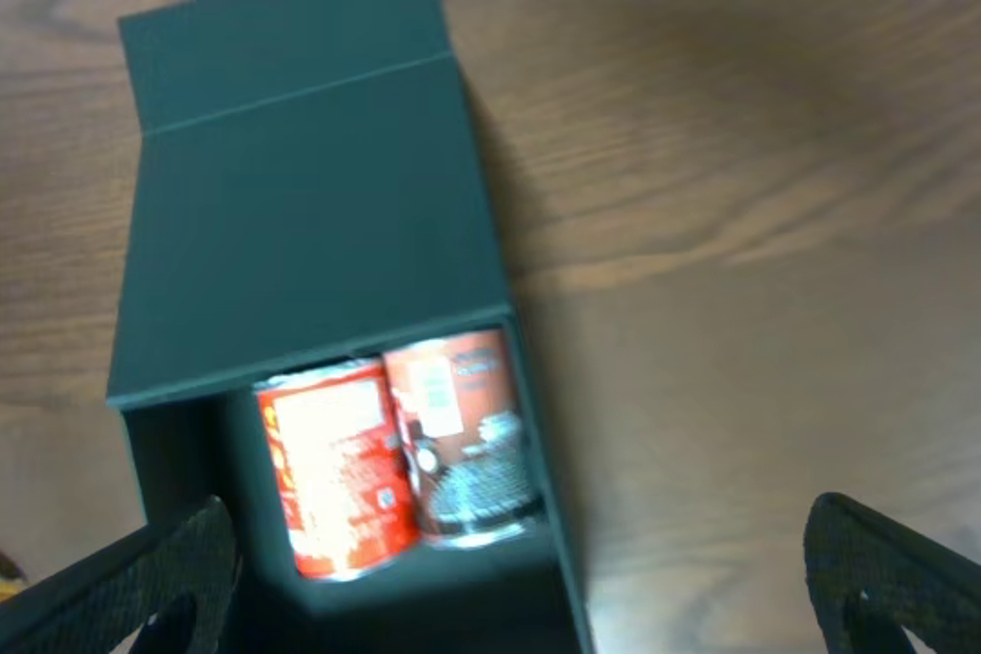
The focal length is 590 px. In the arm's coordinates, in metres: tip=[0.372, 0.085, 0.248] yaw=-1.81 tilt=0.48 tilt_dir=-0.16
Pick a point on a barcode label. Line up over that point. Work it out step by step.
Barcode label: pixel (433, 384)
Where the gripper would land: (527, 419)
Error right in the image ≈ -0.045 m
Error up in the image ≈ 0.016 m
Image right, in the arm's axes = (cos(yaw), sin(yaw)) = (cos(-1.81), sin(-1.81)) = (-0.237, -0.972)
Image up, in the arm's axes = (-sin(yaw), cos(yaw)) = (0.972, -0.237)
Move = error right × image right + error up × image up = -0.045 × (-0.237, -0.972) + 0.016 × (0.972, -0.237) = (0.026, 0.040) m
Goal = tip + move = (0.372, 0.085) + (0.026, 0.040) = (0.398, 0.125) m
Length of the move = √(0.026² + 0.040²) = 0.048 m
Lined up before the move (within 0.02 m)? 0.048 ≥ 0.02, so no
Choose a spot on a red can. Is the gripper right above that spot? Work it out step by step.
Red can: pixel (331, 433)
Where the gripper would land: (527, 419)
Error right in the image ≈ -0.096 m
Error up in the image ≈ -0.009 m
Image right, in the arm's axes = (cos(yaw), sin(yaw)) = (cos(-1.81), sin(-1.81)) = (-0.237, -0.972)
Image up, in the arm's axes = (-sin(yaw), cos(yaw)) = (0.972, -0.237)
Move = error right × image right + error up × image up = -0.096 × (-0.237, -0.972) + (-0.009) × (0.972, -0.237) = (0.014, 0.095) m
Goal = tip + move = (0.372, 0.085) + (0.014, 0.095) = (0.386, 0.180) m
Length of the move = √(0.014² + 0.095²) = 0.096 m
Lined up (within 0.02 m)? 0.096 ≥ 0.02, so no
